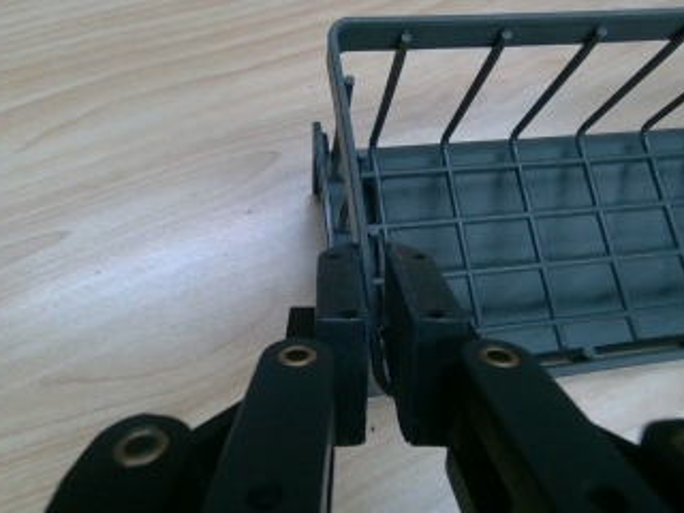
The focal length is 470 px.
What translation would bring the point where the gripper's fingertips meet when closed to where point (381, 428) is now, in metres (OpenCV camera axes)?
(0.010, 0.062, 0.073)

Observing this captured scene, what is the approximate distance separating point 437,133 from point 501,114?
0.120ft

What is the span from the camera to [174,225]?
20.1cm

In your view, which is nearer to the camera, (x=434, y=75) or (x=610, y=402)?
(x=610, y=402)

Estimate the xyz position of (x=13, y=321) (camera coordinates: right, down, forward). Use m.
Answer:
(-0.133, 0.026, 0.182)

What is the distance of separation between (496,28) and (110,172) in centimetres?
17.0

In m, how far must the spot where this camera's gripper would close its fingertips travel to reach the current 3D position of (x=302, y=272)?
0.091

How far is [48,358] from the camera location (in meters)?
0.180

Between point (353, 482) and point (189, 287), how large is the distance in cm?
10.3

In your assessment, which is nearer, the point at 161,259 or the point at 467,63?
the point at 161,259

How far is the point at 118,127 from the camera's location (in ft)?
0.694

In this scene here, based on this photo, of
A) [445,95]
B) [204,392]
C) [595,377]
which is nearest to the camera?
[204,392]

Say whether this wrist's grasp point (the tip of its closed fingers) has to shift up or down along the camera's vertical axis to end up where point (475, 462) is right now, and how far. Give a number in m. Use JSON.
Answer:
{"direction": "down", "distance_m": 0.023}

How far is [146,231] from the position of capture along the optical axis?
7.84 inches

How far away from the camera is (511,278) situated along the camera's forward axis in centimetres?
18.9

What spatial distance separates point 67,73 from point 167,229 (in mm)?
95

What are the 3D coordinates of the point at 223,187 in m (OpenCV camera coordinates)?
(-0.054, -0.032, 0.209)

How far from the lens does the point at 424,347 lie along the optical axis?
7.6cm

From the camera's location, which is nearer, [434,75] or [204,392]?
[204,392]

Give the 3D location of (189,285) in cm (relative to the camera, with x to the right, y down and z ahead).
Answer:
(-6.5, 1.2, 19.5)

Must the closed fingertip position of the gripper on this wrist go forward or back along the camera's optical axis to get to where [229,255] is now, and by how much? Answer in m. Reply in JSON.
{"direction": "forward", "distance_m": 0.087}

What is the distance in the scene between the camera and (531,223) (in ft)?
0.635

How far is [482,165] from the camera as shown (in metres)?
0.197

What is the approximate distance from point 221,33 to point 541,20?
0.560 feet

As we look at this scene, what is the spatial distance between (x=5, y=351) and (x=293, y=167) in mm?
142

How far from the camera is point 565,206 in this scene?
200 millimetres

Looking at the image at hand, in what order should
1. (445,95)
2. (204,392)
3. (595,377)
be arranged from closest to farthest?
(204,392) → (595,377) → (445,95)
